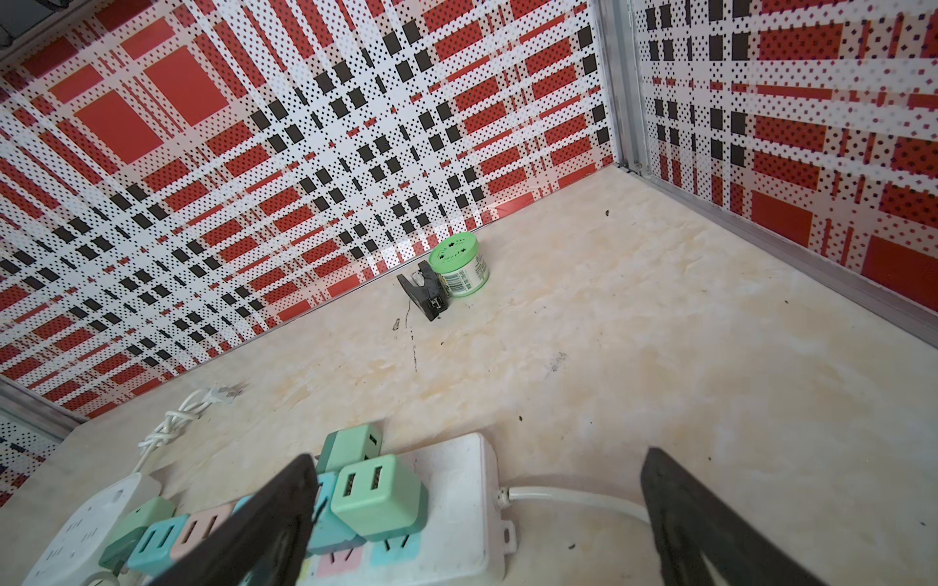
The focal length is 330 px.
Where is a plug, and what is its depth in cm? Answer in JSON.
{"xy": [379, 497], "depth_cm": 17.9}
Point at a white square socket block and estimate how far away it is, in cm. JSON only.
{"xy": [457, 552], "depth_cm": 18.6}
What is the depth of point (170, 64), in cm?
43.1
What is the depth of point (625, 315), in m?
0.297
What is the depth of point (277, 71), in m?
0.454
